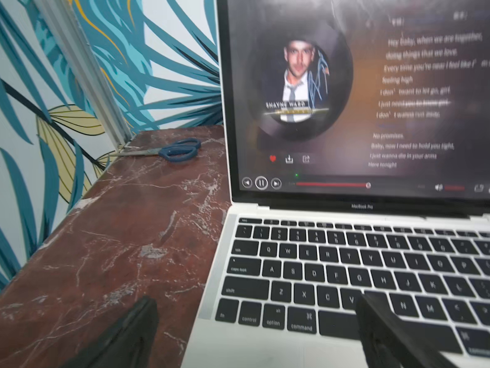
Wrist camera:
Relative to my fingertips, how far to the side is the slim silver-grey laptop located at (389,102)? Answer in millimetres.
124 millimetres right
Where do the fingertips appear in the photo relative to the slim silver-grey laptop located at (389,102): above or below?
below
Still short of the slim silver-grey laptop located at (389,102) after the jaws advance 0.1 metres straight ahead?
yes
